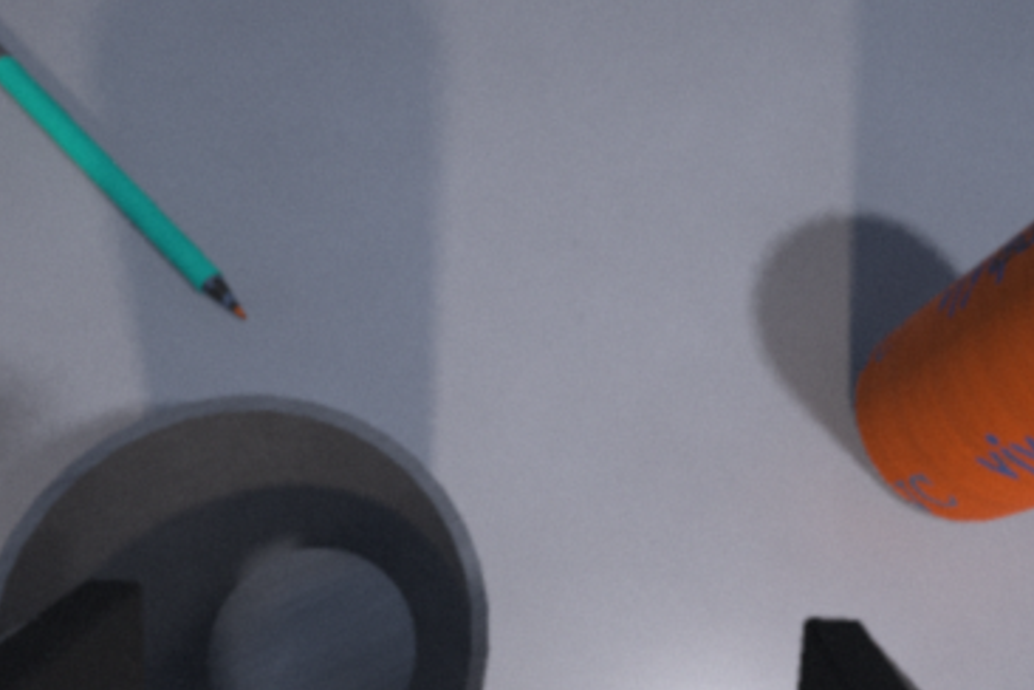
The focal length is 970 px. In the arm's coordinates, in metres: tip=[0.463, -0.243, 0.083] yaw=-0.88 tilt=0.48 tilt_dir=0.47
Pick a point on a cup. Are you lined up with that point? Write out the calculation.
Cup: at (258, 648)
Spot straight below the gripper: (460, 668)
Error right in the image ≈ -0.054 m
Error up in the image ≈ 0.003 m
Image right, in the arm's axes = (cos(yaw), sin(yaw)) = (cos(-0.88), sin(-0.88)) = (0.637, -0.771)
Image up, in the arm's axes = (-sin(yaw), cos(yaw)) = (0.771, 0.637)
Move = error right × image right + error up × image up = -0.054 × (0.637, -0.771) + 0.003 × (0.771, 0.637) = (-0.032, 0.044) m
Goal = tip + move = (0.463, -0.243) + (-0.032, 0.044) = (0.431, -0.199) m
Distance to move = √((-0.032)² + 0.044²) = 0.054 m
Lined up (within 0.02 m)? 0.054 ≥ 0.02, so no
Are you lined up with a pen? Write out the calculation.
Pen: at (103, 171)
Spot straight below the gripper: (460, 668)
Error right in the image ≈ -0.117 m
Error up in the image ≈ 0.137 m
Image right, in the arm's axes = (cos(yaw), sin(yaw)) = (cos(-0.88), sin(-0.88)) = (0.637, -0.771)
Image up, in the arm's axes = (-sin(yaw), cos(yaw)) = (0.771, 0.637)
Move = error right × image right + error up × image up = -0.117 × (0.637, -0.771) + 0.137 × (0.771, 0.637) = (0.031, 0.177) m
Goal = tip + move = (0.463, -0.243) + (0.031, 0.177) = (0.494, -0.066) m
Distance to move = √(0.031² + 0.177²) = 0.180 m
Lined up (within 0.02 m)? 0.180 ≥ 0.02, so no
